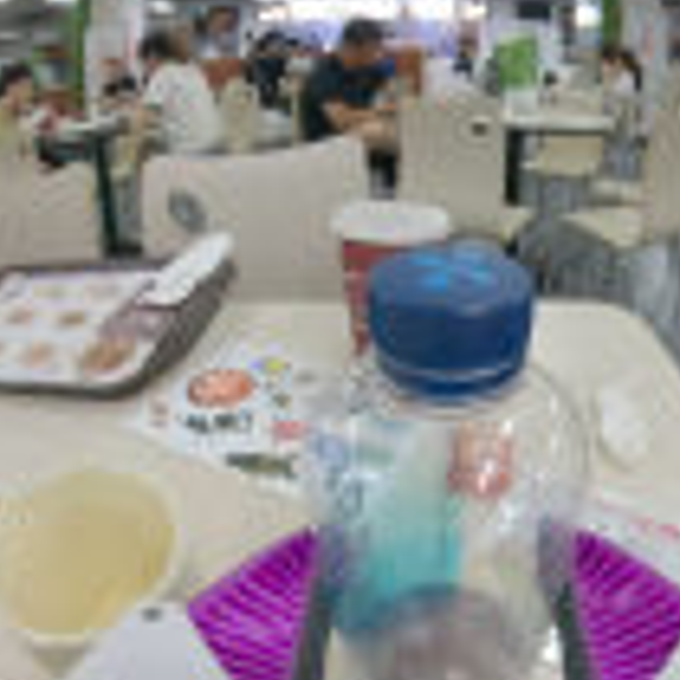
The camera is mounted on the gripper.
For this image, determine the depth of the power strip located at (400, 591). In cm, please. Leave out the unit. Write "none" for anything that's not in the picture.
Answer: none
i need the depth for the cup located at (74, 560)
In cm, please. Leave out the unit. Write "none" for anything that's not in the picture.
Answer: 22.5
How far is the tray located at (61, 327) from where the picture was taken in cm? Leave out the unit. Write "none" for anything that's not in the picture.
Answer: 56.2
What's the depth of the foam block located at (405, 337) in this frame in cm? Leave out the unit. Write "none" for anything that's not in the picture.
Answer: none
